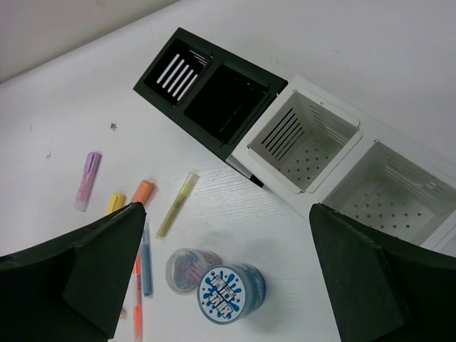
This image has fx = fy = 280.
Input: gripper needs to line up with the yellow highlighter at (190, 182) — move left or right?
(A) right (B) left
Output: B
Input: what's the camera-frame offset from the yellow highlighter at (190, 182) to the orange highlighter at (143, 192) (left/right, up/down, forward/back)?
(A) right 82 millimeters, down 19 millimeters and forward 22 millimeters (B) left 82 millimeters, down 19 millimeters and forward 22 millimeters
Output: B
